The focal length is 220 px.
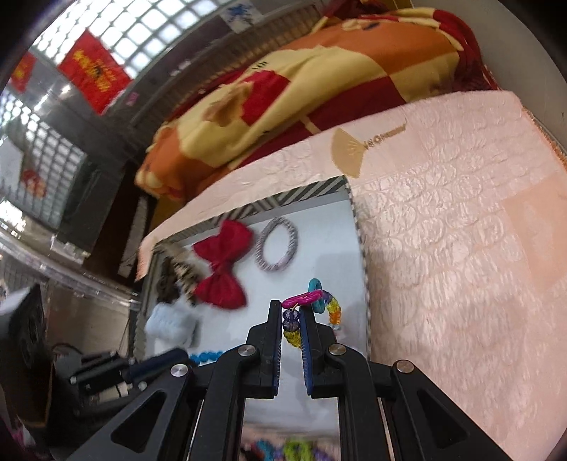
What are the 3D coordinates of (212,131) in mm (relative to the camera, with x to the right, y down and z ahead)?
(-103, -168, 262)

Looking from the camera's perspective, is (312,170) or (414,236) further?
(312,170)

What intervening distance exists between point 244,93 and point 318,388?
1.090ft

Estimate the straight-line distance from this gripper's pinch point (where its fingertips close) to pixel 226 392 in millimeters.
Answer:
75

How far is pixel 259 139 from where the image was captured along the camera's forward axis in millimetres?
279

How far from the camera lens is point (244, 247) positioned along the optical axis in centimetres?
24.9

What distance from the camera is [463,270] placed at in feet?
0.459

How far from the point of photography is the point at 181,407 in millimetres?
50

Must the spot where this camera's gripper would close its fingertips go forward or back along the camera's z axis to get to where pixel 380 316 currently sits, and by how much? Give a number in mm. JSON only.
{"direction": "forward", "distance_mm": 35}

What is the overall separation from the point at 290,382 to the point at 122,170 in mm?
743

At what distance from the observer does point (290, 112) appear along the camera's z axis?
0.242 meters

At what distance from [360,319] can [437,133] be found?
0.761 feet

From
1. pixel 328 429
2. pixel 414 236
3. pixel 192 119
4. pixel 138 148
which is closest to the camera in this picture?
pixel 328 429

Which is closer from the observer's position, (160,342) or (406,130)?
(406,130)

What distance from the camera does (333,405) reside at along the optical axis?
147 millimetres

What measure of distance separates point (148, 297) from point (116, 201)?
0.354 metres

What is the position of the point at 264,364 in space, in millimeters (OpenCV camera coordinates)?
(-8, 43, 74)

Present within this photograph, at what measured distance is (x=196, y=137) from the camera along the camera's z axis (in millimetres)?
265

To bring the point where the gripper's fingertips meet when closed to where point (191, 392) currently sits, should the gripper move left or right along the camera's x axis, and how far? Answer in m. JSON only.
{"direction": "left", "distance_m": 0.034}

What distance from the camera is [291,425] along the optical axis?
15.4 cm

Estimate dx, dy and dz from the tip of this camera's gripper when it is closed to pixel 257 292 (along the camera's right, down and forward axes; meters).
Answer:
(-0.032, 0.007, 0.102)

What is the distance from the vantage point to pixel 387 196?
0.202 m

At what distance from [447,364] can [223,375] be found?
16.4cm

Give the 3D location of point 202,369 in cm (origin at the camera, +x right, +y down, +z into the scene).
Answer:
(-3.2, 4.5, 7.0)

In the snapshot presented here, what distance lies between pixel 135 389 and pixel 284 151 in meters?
0.296

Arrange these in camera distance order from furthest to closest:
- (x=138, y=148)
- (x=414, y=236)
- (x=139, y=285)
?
(x=138, y=148) > (x=139, y=285) > (x=414, y=236)

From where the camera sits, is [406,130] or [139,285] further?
[139,285]
